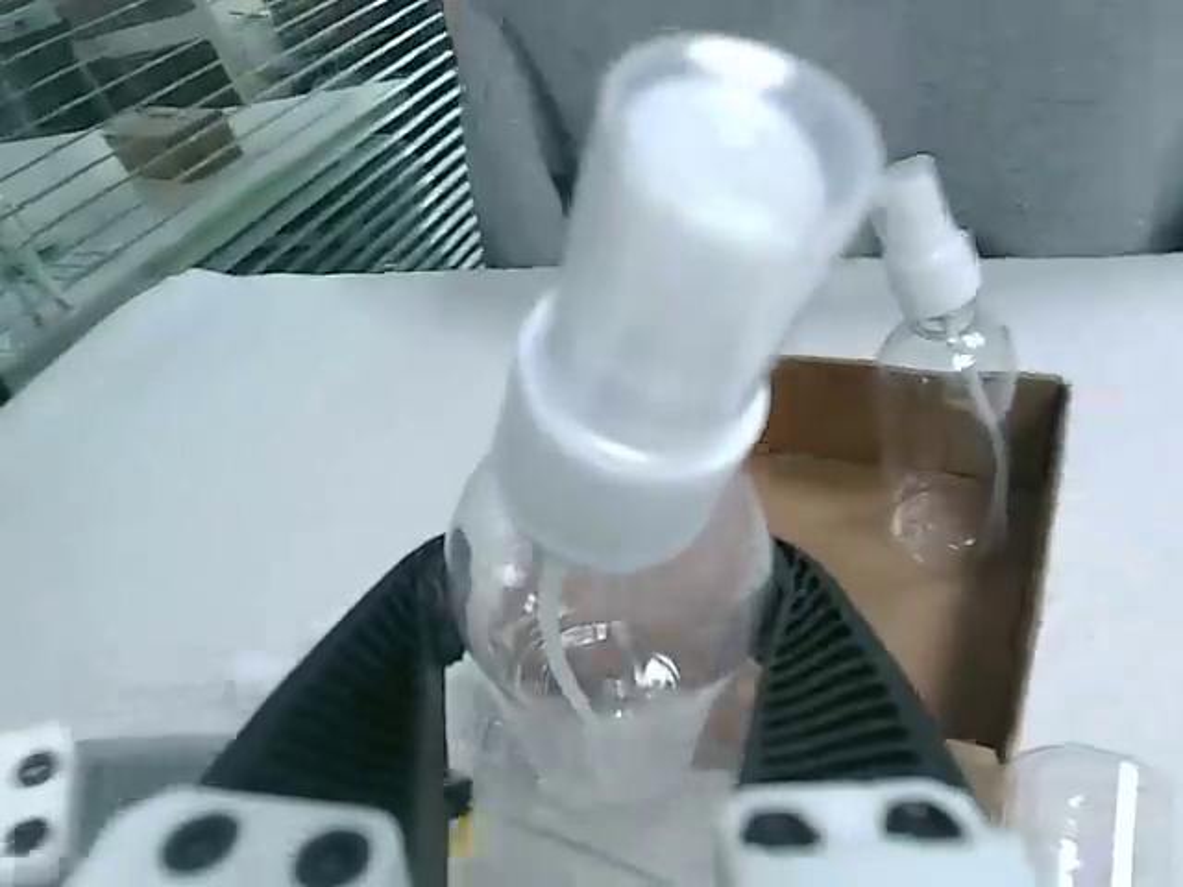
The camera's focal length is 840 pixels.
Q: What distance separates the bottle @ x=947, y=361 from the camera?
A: 0.258 m.
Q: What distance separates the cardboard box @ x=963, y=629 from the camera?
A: 0.294 m.
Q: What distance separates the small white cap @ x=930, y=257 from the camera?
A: 0.245 m.
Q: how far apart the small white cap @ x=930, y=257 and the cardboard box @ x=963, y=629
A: 0.133 m.
